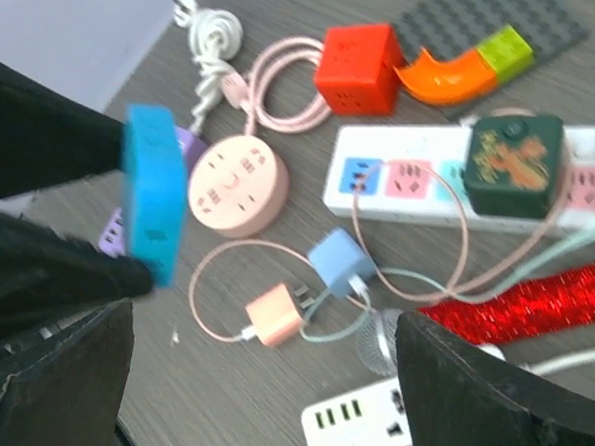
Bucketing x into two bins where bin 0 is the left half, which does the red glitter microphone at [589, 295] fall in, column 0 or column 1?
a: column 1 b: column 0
a
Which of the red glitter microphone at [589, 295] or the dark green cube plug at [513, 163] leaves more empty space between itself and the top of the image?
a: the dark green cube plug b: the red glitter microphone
b
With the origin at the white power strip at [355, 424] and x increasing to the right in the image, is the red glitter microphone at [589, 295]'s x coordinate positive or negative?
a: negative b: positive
b
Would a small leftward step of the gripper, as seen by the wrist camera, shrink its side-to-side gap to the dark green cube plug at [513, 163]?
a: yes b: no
b
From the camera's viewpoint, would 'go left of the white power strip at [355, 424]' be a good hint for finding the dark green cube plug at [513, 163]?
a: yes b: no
b
